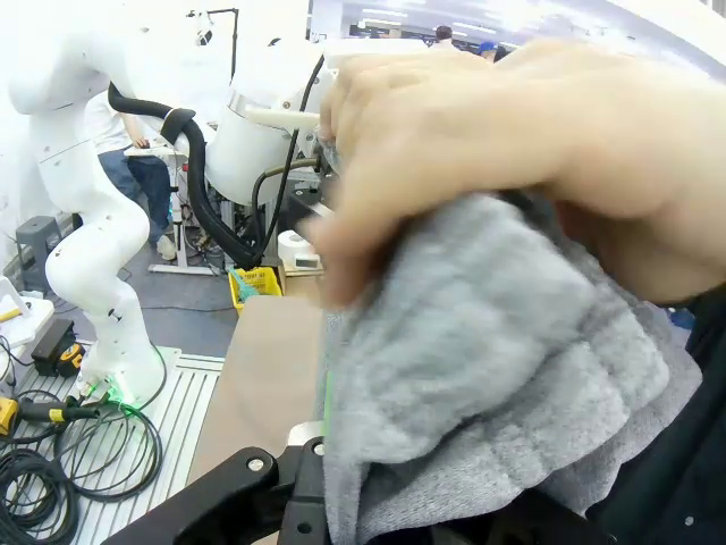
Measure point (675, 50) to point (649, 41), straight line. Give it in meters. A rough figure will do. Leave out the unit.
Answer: 0.35
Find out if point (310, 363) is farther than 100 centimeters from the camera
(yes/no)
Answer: No.
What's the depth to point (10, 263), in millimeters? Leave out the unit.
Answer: 1979
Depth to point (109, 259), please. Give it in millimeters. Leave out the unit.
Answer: 610
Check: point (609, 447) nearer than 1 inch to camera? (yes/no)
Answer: No.
